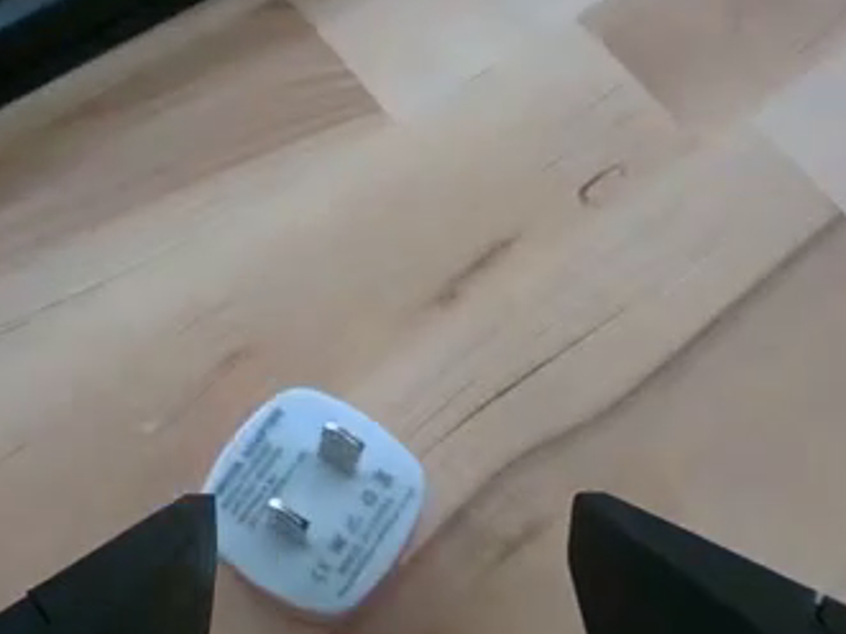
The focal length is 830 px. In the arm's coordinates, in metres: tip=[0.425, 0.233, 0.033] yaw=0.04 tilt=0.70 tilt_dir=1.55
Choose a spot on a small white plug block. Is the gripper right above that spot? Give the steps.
Small white plug block: at (315, 504)
Spot straight below the gripper: (391, 535)
Gap right in the image ≈ -0.011 m
Gap up in the image ≈ 0.004 m
Image right, in the arm's axes = (cos(yaw), sin(yaw)) = (cos(0.04), sin(0.04)) = (0.999, 0.040)
Image up, in the arm's axes = (-sin(yaw), cos(yaw)) = (-0.040, 0.999)
Move = gap right × image right + gap up × image up = -0.011 × (0.999, 0.040) + 0.004 × (-0.040, 0.999) = (-0.011, 0.004) m
Target = tip + move = (0.425, 0.233) + (-0.011, 0.004) = (0.414, 0.237) m
Distance to move = √((-0.011)² + 0.004²) = 0.012 m
Lined up (within 0.02 m)? 0.012 < 0.02, so yes
